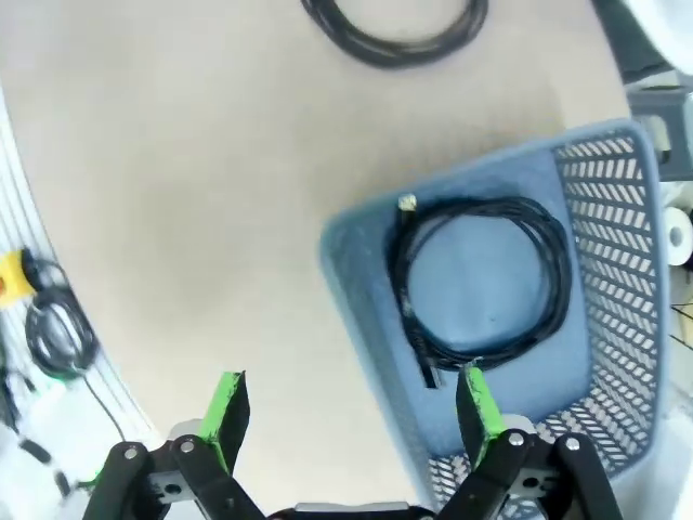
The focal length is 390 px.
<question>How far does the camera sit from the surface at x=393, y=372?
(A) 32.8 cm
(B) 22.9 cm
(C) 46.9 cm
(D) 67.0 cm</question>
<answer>(A)</answer>
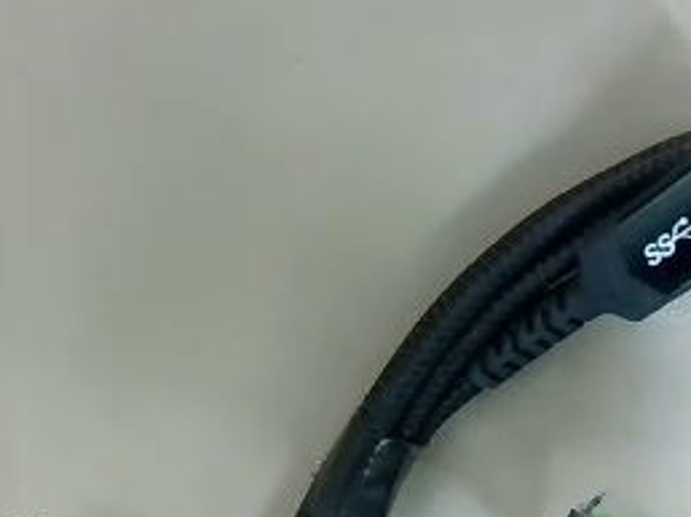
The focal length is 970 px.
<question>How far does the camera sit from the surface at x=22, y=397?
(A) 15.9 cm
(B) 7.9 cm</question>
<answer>(A)</answer>
